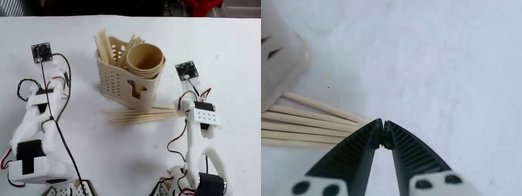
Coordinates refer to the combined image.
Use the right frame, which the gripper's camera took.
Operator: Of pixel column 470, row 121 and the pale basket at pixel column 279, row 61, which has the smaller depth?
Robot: The pale basket at pixel column 279, row 61 is closer to the camera.
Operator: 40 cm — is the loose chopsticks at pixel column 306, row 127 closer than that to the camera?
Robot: Yes.
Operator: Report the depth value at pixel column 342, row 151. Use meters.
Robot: 0.099 m or so.
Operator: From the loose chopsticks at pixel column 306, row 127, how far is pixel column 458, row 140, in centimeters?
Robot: Around 15.4 cm.
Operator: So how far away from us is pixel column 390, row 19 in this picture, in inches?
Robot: 7.2 in or so.
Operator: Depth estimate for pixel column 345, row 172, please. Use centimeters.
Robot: About 8.4 cm from the camera.
